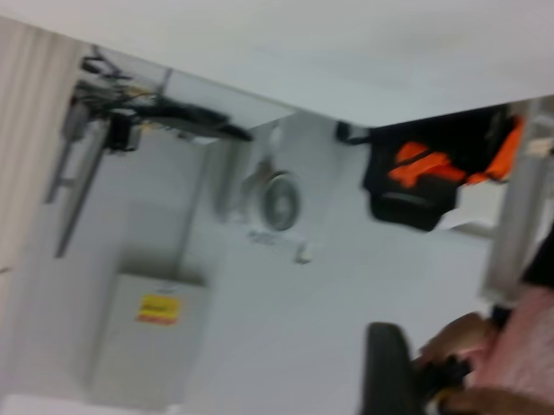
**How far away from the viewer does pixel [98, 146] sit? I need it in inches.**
It's about 67.0 inches away.

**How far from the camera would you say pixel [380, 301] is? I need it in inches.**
It's about 112.1 inches away.

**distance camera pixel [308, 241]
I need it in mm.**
It's about 2593 millimeters away.

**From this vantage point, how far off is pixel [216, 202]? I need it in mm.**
Somewhere near 2381 millimeters.

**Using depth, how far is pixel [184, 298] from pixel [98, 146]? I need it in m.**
That's roughly 0.928 meters.

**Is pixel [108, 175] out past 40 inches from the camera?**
yep

